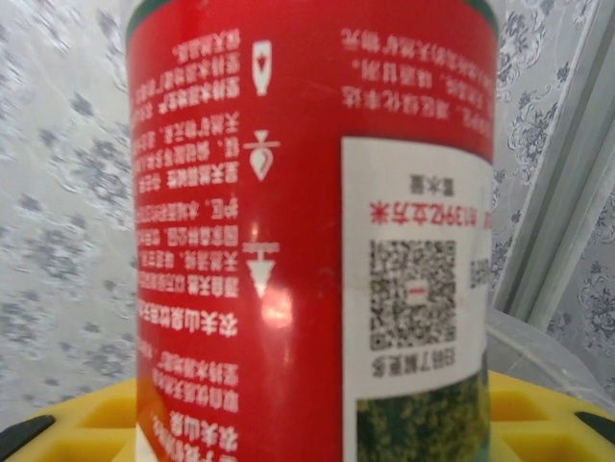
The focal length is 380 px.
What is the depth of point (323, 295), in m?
0.05
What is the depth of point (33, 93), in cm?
23.2
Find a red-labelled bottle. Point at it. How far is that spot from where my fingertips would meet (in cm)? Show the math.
Where the fingertips would meet: at (313, 373), depth ~ 9.3 cm
Red-labelled bottle: at (307, 231), depth ~ 4.9 cm
Ahead = object depth - fingertip depth = 4.9 - 9.3 = -4.4 cm
Right of the fingertips ~ -0.1 cm
Down from the fingertips ~ -3.5 cm
Total distance = sqrt(ahead**2 + right**2 + down**2) = sqrt((-4.4)**2 + (-0.1)**2 + (-3.5)**2) = 5.6 cm
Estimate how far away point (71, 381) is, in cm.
37.1
